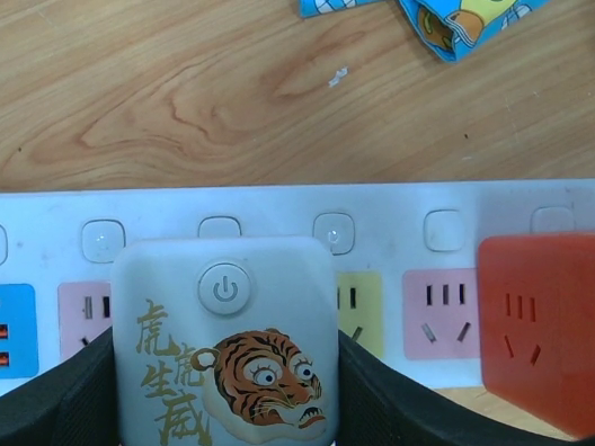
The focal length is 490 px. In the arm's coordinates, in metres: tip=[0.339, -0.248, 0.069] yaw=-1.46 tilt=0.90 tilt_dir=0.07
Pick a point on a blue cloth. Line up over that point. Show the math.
Blue cloth: at (455, 23)
Where the gripper would land: (231, 333)
Error right in the picture ≈ 0.086 m
Error up in the picture ≈ 0.118 m
Picture right, in the arm's axes = (cos(yaw), sin(yaw)) = (cos(-1.46), sin(-1.46)) = (0.111, -0.994)
Picture up, in the arm's axes = (-sin(yaw), cos(yaw)) = (0.994, 0.111)
Move = error right * picture right + error up * picture up = 0.086 * (0.111, -0.994) + 0.118 * (0.994, 0.111) = (0.127, -0.072) m
Target = tip + move = (0.339, -0.248) + (0.127, -0.072) = (0.466, -0.320) m
Length of the move = sqrt(0.127^2 + (-0.072)^2) = 0.146 m
Lined up already (within 0.02 m)? 0.146 >= 0.02, so no
